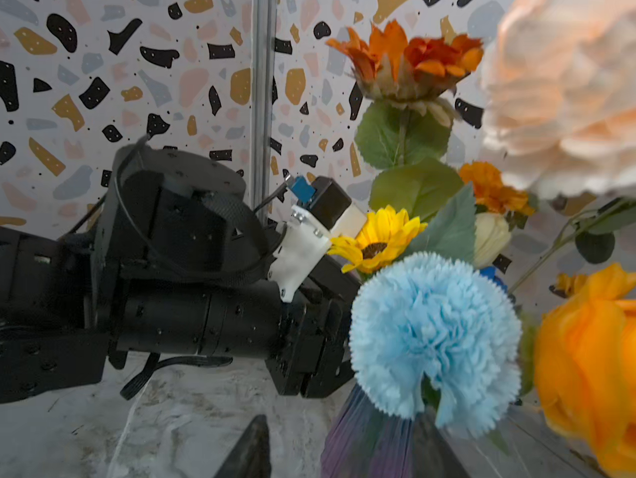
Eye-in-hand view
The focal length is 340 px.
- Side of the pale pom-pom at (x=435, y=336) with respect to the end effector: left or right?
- right
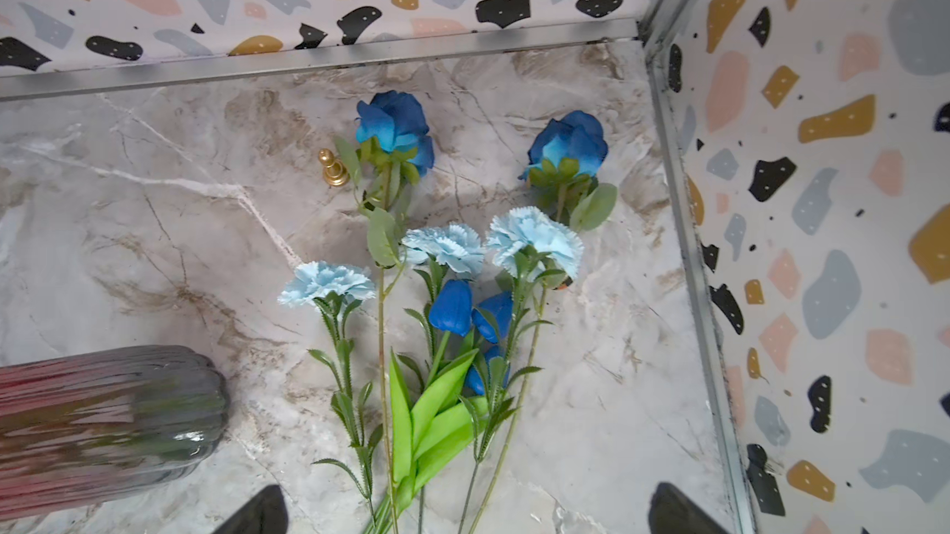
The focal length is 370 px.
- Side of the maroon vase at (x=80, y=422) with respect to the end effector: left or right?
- left
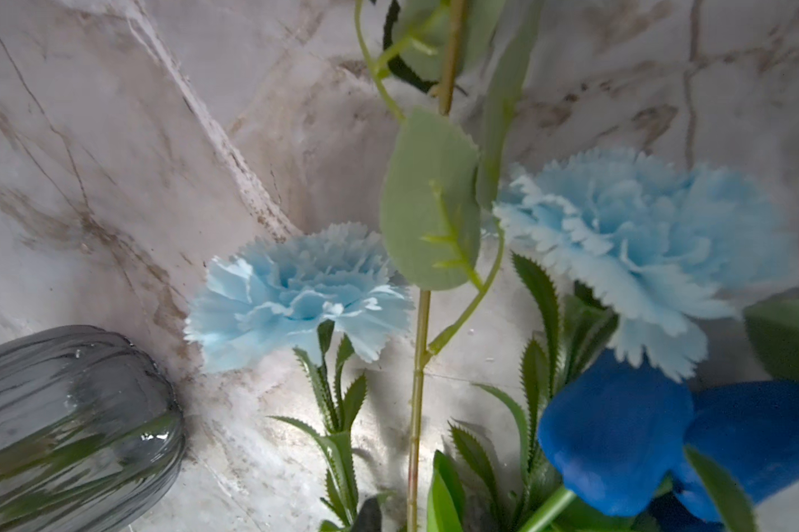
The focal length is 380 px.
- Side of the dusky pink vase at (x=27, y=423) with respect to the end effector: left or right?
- left
